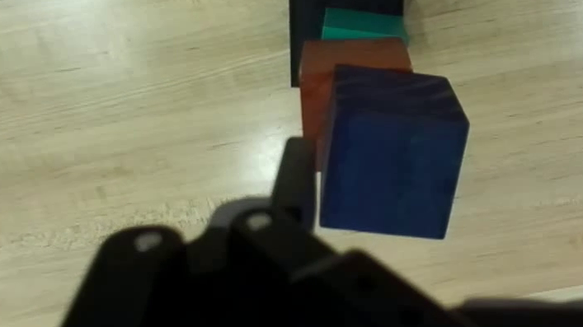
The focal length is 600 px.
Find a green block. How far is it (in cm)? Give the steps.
Position in the image: (347, 22)
Endpoints: (323, 23), (404, 28)
Size in pixels = √((404 − 323)² + (28 − 23)²) = 81 px
Real size ≈ 4.5 cm
Depth = focal length × real size / size in pixels = 600 × 4.5 / 81 = 33.3 cm
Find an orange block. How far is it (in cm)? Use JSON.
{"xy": [380, 53], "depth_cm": 28.7}
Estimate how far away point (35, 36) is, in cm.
42.4
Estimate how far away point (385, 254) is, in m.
0.501
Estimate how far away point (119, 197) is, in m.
0.478
